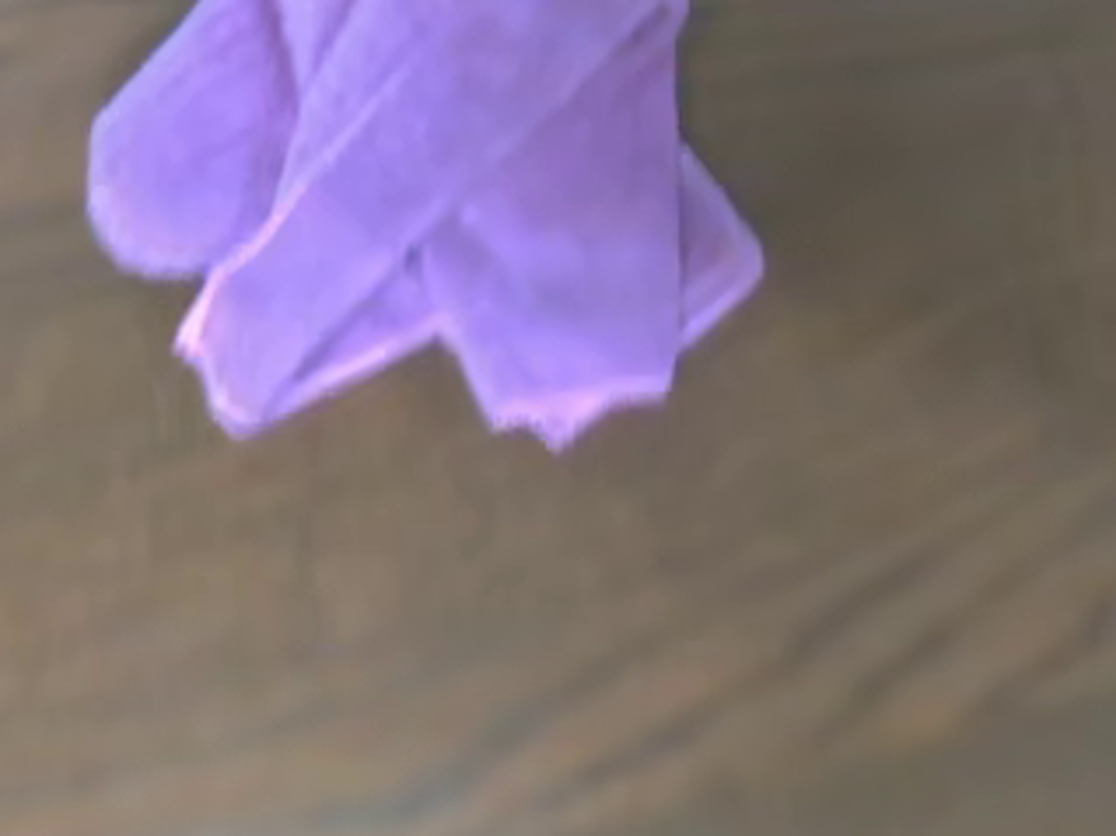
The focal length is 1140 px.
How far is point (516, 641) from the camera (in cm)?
32.7
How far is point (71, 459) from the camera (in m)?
0.343
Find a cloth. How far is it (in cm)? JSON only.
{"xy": [393, 155], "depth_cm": 31.0}
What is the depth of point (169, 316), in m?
0.349
